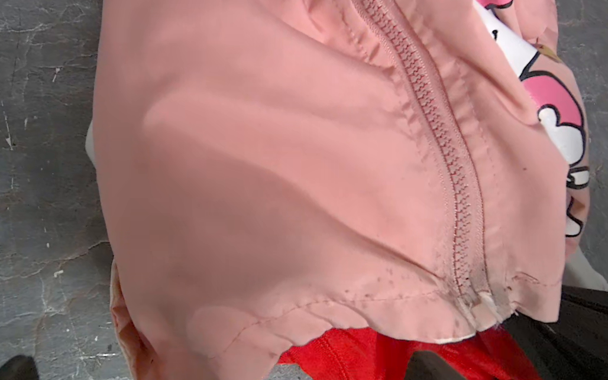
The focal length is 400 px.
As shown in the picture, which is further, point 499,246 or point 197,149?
point 499,246

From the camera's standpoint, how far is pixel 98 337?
0.629 feet

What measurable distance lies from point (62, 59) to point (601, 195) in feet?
1.809

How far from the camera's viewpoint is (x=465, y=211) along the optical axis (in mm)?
158

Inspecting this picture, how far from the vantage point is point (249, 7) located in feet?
0.492

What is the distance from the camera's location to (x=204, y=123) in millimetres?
142

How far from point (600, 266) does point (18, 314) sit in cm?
52.6

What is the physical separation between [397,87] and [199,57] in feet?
0.248

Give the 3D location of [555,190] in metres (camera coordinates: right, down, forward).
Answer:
(0.087, -0.001, 0.163)

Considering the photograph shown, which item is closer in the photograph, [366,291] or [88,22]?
[366,291]

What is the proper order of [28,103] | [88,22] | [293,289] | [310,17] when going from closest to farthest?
[293,289]
[310,17]
[28,103]
[88,22]

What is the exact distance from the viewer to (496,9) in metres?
0.189

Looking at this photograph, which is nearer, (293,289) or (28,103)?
(293,289)

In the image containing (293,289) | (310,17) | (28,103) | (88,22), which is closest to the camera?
(293,289)

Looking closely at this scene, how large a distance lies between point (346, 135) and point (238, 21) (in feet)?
0.191

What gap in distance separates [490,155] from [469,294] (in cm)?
4.7

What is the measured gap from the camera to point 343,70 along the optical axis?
0.495 ft

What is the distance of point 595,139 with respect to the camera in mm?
527

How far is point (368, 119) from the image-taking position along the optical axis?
0.150 metres

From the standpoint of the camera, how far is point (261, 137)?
143 mm

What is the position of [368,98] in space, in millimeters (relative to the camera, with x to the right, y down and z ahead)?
(22, -32, 151)

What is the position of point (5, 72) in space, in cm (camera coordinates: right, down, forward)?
(-15.8, -5.8, 18.0)

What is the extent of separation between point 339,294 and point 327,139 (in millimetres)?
50
